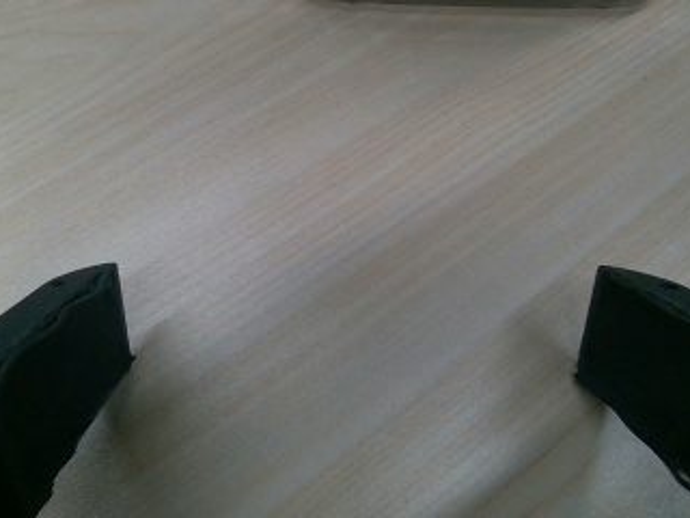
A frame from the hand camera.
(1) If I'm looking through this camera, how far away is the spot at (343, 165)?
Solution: About 12.3 centimeters from the camera.
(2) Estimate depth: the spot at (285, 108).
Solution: Around 13.0 centimeters.
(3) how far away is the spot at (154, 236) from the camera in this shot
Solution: Looks like 11.2 centimeters.
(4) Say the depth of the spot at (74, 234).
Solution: Roughly 11.1 centimeters.
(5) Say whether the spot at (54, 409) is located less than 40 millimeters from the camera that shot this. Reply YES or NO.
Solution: NO
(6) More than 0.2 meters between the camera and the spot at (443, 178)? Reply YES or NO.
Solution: NO
